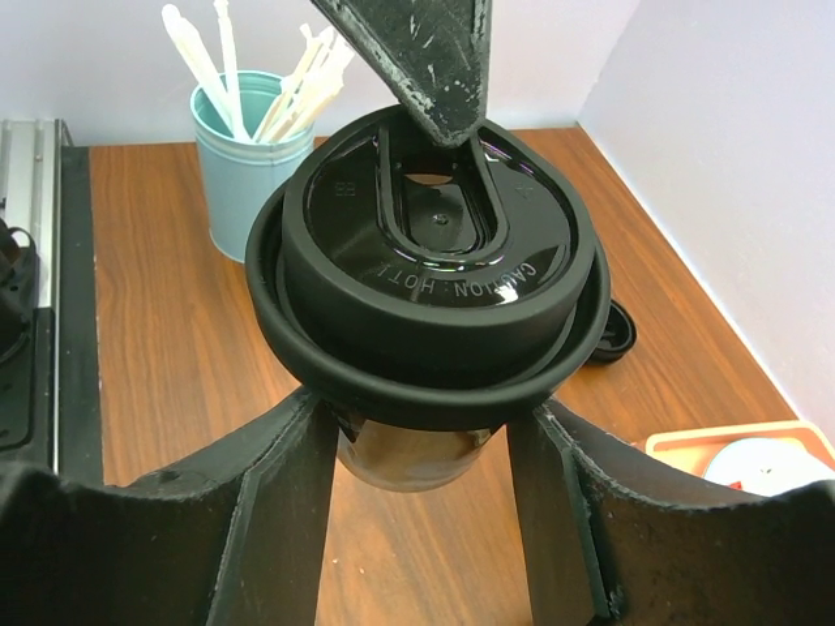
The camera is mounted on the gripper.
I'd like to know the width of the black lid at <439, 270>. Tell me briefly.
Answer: I'd say 7.4 cm.
